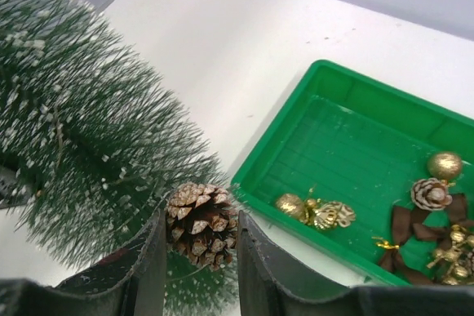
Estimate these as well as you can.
Question: If the camera's view of one object were obstructed by the other after lining them up, which would be getting obstructed, the brown pine cone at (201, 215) or the brown faceted ball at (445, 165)?
Answer: the brown faceted ball

Question: If I put my fingers on the right side of the brown faceted ball, from the camera's view, are they between the brown faceted ball and the brown pine cone?
Answer: no

Question: If someone behind the camera can't find the brown faceted ball, should I say check to the right or left of the brown pine cone?
Answer: right

Question: If the tray at (352, 136) swapped spots with whatever lies at the centre of the frame, would the tray at (352, 136) head left or right?
Answer: left

Question: If your eyes travel up the frame, which of the brown faceted ball or the brown pine cone is the final one they meet?
Answer: the brown faceted ball

Question: A graduated filter darkens the photo progressively toward its bottom edge. Which of the brown pine cone or the brown faceted ball gets darkened more?
Answer: the brown pine cone

